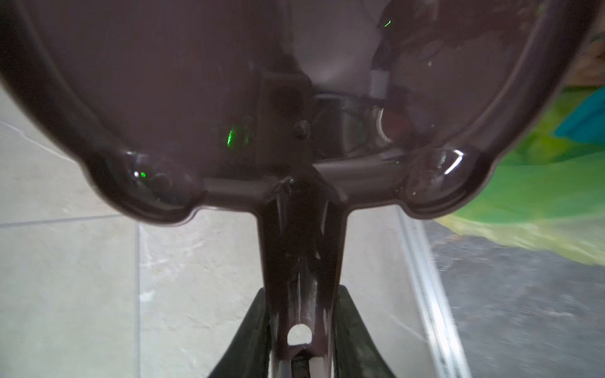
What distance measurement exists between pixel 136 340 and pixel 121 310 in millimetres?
34

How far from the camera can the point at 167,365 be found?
0.747 ft

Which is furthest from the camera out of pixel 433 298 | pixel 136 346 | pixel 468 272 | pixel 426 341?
pixel 426 341

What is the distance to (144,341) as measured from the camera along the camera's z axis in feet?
0.732

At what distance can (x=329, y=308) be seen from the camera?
76 millimetres

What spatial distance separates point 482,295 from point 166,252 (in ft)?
1.488

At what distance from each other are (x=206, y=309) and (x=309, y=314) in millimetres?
246

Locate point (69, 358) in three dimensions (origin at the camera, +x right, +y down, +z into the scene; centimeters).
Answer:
(-21.5, 15.4, 19.5)

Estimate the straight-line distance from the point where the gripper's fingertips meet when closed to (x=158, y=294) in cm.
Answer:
23.0

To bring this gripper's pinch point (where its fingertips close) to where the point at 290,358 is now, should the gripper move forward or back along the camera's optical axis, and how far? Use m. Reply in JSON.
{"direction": "back", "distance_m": 0.036}

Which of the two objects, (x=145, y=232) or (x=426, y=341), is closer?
(x=145, y=232)

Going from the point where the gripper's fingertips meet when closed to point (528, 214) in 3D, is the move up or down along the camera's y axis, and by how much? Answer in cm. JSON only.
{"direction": "up", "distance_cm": 3.6}

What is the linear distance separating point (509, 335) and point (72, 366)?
1.700ft

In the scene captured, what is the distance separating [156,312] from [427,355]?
1.642 ft

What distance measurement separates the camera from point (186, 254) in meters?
0.265

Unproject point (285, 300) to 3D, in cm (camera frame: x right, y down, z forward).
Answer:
(-0.7, 4.4, 8.2)

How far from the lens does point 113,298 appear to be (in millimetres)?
220

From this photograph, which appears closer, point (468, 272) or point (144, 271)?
point (144, 271)

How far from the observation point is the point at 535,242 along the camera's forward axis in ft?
0.317

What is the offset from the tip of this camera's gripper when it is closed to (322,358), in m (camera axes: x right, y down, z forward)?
(0.006, -0.004, -0.035)

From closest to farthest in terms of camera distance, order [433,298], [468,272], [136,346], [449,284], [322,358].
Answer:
[322,358] → [136,346] → [468,272] → [449,284] → [433,298]

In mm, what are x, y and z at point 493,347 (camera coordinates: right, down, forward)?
(284, 235, 316)

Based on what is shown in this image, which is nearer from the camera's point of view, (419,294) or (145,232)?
(145,232)

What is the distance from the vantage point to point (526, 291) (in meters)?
0.285

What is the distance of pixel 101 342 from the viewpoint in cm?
20.8

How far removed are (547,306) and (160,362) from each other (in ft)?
1.531

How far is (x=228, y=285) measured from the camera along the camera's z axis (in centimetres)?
28.0
